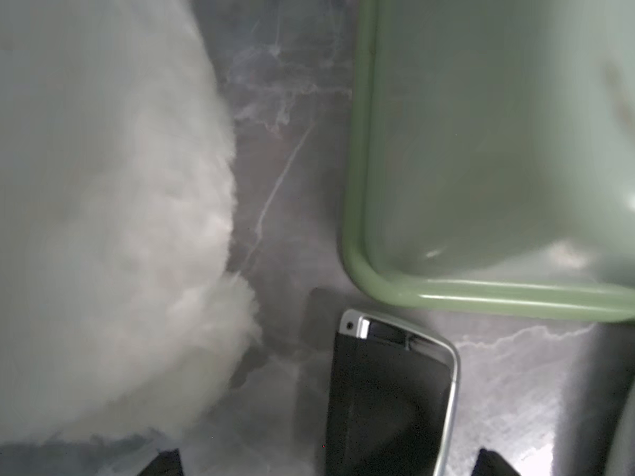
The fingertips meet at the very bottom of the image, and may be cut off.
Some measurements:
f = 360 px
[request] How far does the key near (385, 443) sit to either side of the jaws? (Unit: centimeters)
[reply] Right 1.5 centimeters
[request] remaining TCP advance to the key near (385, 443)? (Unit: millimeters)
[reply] Around 12 millimeters
